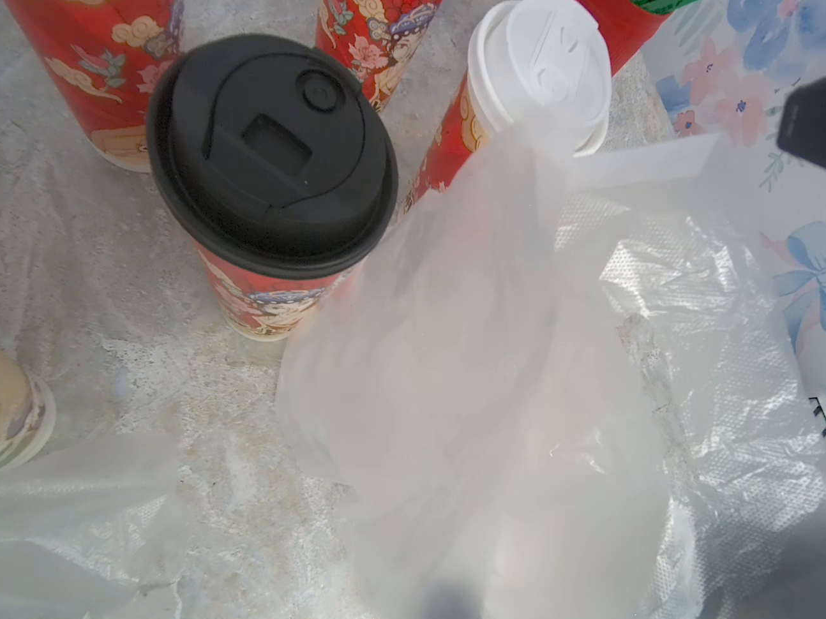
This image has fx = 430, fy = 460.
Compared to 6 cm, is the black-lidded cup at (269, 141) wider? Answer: yes
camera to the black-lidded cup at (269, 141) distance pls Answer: 5.8 in
